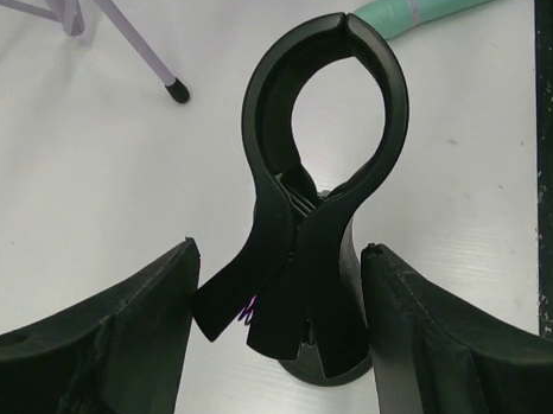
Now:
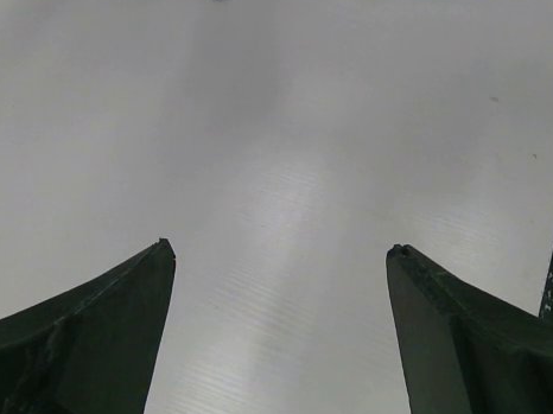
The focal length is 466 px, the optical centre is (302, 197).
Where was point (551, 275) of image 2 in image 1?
[543, 297]
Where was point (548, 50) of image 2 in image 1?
[491, 85]
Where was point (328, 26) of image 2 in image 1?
hidden
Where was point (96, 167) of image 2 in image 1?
[97, 285]
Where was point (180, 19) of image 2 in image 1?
[151, 130]
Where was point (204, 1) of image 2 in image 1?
[168, 108]
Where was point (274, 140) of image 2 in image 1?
hidden
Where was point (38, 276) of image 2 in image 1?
hidden
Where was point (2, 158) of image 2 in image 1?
[9, 294]
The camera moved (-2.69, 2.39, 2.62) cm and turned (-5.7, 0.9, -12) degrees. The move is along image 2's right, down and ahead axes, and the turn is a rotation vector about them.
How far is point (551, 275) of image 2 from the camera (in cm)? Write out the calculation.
In image 1: (543, 297)
Lens distortion: small
Without the rotation = (543, 297) rotated by (5.7, -0.9, 12) degrees = (508, 295)
Disparity in x = 508 - 551 = -43 px
Pixels from centre = 508 - 302 = 206 px
Depth = (focal length × move right - pixels from centre × move ahead) / disparity = (466 × (-2.69) - 206 × 2.62) / (-43) = (-1253.54 - 539.72) / (-43) = -1793.26 / (-43) = 41.7 cm
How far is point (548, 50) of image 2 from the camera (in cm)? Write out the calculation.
In image 1: (491, 85)
Lens distortion: small
Without the rotation = (491, 85) rotated by (5.7, -0.9, 12) degrees = (511, 78)
Disparity in x = 511 - 548 = -37 px
Pixels from centre = 511 - 302 = 209 px
Depth = (focal length × move right - pixels from centre × move ahead) / disparity = (466 × (-2.69) - 209 × 2.62) / (-37) = (-1253.54 - 547.58) / (-37) = -1801.12 / (-37) = 48.7 cm
